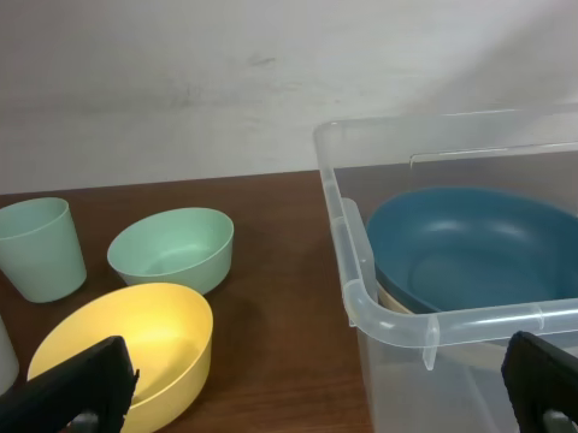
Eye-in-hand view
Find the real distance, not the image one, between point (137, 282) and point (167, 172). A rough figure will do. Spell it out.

Thirty-two centimetres.

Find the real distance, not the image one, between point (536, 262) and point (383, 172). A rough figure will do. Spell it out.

Seventeen centimetres.

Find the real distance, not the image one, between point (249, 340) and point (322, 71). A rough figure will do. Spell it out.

Thirty-nine centimetres.

